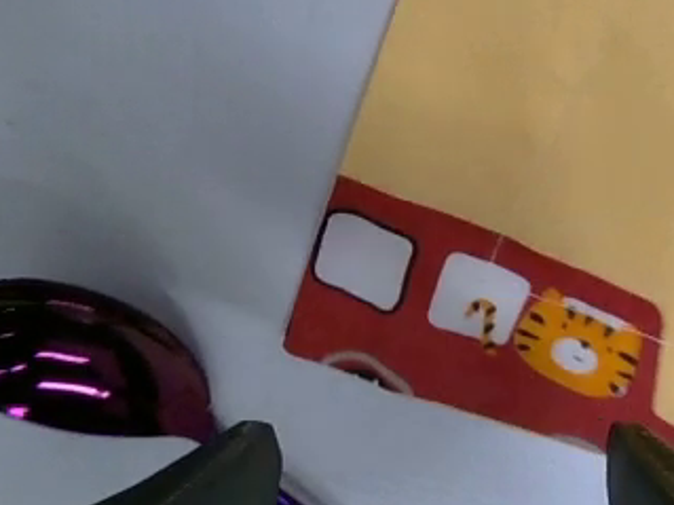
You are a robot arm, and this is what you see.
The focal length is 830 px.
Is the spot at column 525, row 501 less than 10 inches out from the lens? yep
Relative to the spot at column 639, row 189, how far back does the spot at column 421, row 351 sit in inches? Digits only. 0.9
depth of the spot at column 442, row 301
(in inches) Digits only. 6.3
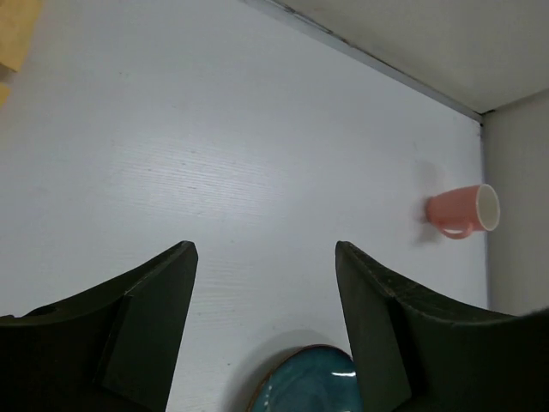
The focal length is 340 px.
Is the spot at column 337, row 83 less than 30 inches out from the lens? yep
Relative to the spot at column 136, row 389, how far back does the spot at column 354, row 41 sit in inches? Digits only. 19.7
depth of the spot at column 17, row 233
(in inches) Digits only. 11.8
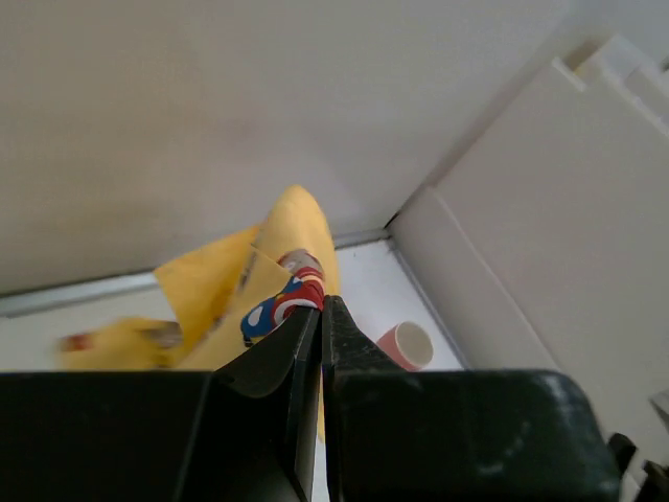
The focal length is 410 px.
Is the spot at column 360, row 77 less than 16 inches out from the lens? nope
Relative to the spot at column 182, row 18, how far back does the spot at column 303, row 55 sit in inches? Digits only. 3.9
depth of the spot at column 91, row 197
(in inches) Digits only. 17.6
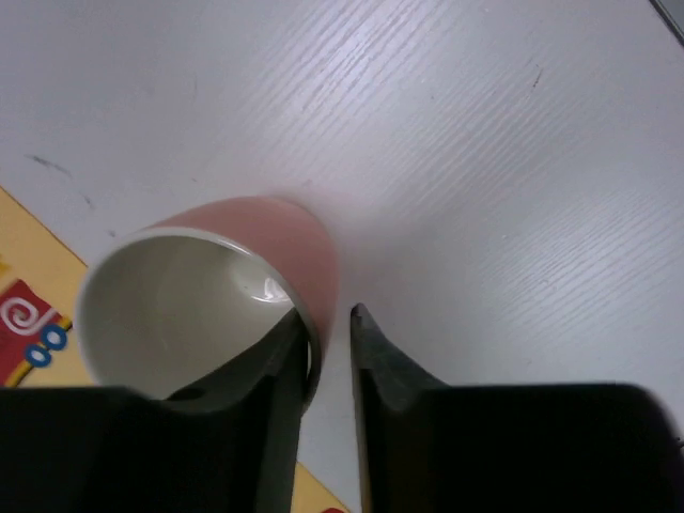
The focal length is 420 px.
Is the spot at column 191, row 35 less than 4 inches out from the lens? nope
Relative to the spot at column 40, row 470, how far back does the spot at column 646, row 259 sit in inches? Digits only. 7.1
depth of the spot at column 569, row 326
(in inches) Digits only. 8.9
